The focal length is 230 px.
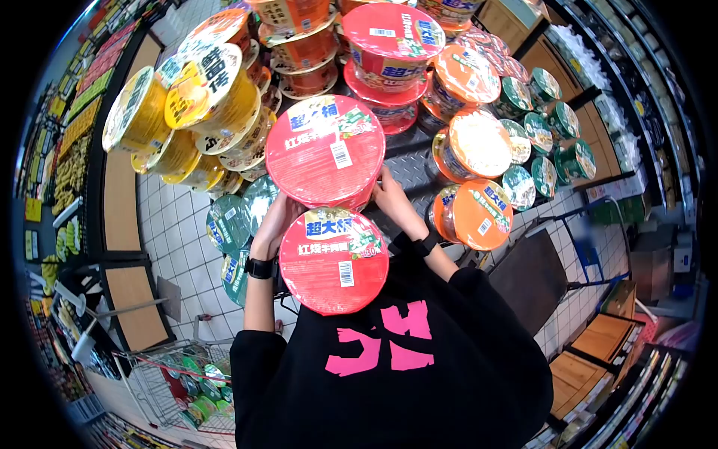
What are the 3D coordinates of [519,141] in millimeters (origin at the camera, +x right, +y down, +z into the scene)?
(428, -220, 500)

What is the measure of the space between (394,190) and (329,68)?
30.3cm

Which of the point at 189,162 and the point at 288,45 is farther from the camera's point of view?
the point at 189,162

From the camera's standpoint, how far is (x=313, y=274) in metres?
0.30

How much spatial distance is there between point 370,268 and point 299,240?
10.2 cm

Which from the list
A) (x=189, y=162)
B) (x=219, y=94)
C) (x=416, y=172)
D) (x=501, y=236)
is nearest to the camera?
(x=219, y=94)

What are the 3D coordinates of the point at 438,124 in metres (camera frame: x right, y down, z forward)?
(0.181, -0.237, 0.507)

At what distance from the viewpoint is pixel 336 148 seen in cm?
26.7

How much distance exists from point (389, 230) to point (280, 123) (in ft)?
1.42

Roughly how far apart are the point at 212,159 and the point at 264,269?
25.8cm

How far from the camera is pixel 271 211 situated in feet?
1.16

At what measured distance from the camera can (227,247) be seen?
500 millimetres

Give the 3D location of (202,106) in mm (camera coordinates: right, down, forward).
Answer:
(-210, -149, 217)

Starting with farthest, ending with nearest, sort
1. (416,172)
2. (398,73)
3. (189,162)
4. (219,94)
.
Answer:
(416,172)
(189,162)
(398,73)
(219,94)

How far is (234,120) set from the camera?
27.8 centimetres

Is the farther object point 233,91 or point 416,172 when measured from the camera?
point 416,172

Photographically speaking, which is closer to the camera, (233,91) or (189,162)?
(233,91)

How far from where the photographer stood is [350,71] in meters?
0.34

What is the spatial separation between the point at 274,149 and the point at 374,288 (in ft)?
0.73

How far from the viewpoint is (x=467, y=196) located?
16.76 inches

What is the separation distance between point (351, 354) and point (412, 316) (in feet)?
0.28

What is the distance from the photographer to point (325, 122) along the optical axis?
0.27 meters

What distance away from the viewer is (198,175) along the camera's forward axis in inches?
15.11
